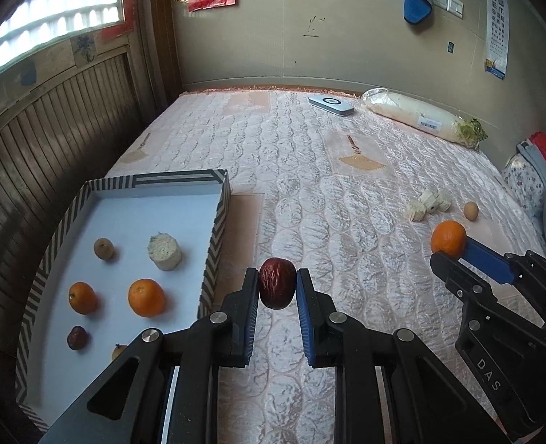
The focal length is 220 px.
Tell me the distance from the camera to point x=159, y=154. Measure in inches. about 13.2 inches
Seen from the camera, which is farther off, point x=248, y=266 or point x=304, y=400? point x=248, y=266
At what distance from the camera does point x=198, y=203 appear, in inches? about 10.0 inches
